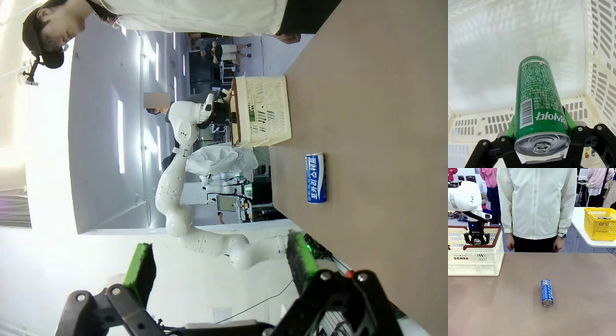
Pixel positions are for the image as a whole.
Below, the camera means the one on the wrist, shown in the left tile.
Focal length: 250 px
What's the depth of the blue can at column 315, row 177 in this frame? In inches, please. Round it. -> 25
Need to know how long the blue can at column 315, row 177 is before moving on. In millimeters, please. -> 131
